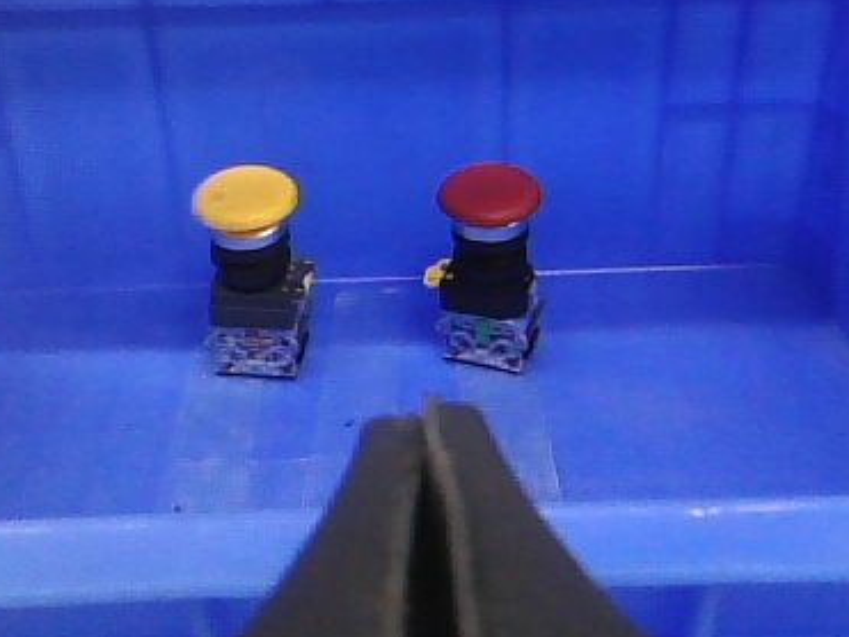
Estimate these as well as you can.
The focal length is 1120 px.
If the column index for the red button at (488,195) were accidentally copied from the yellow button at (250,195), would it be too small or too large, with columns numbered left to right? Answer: too small
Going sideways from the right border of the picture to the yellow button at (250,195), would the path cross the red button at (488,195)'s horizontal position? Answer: yes
